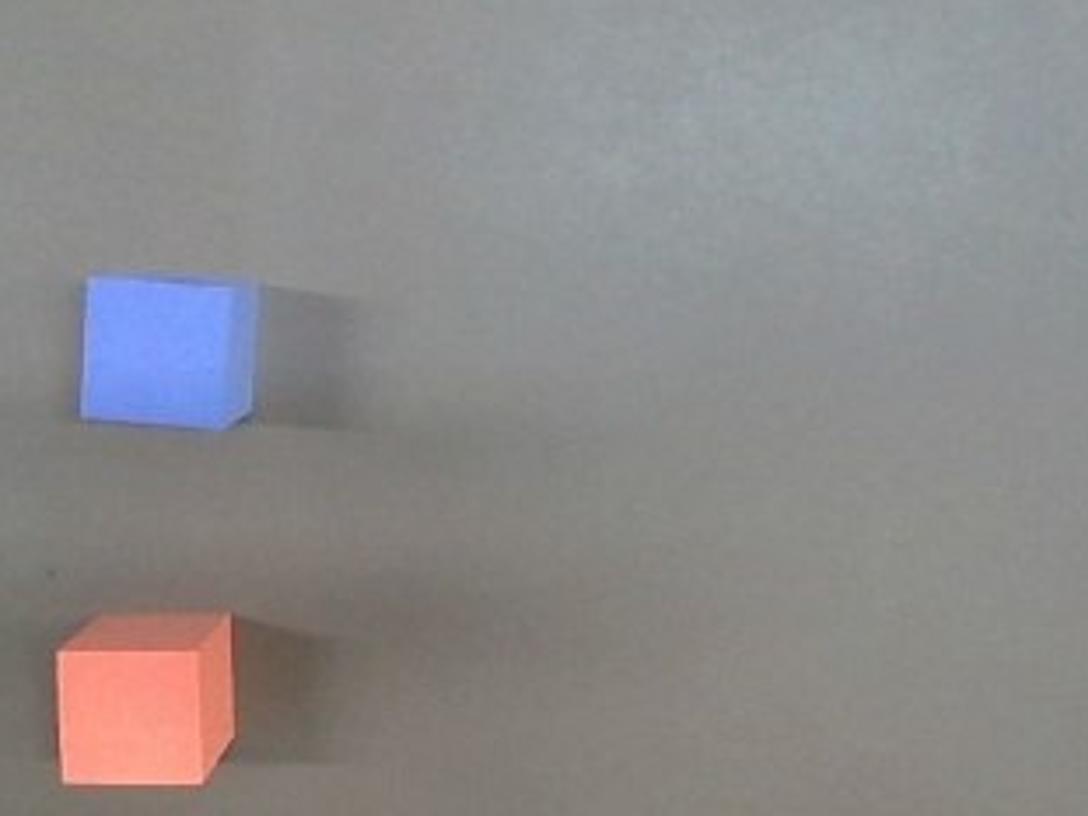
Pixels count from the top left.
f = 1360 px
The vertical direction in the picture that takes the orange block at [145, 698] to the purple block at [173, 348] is up.
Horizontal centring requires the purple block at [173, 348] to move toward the right.
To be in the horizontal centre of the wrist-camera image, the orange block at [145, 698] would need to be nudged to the right.
